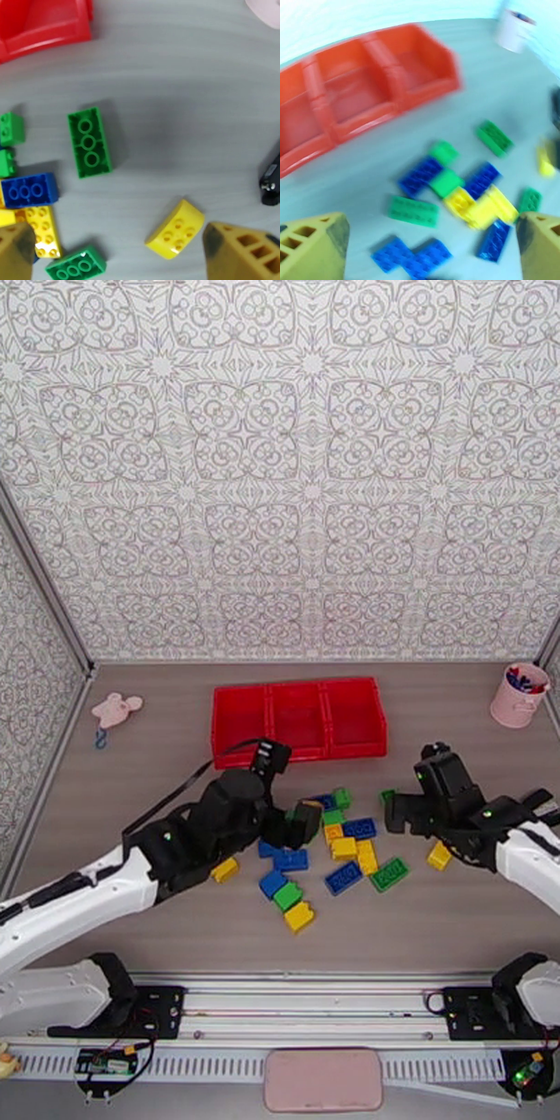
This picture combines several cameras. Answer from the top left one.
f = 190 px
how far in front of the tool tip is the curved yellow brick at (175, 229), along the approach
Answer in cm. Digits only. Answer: 4.9
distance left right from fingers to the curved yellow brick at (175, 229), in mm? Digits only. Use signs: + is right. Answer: +48
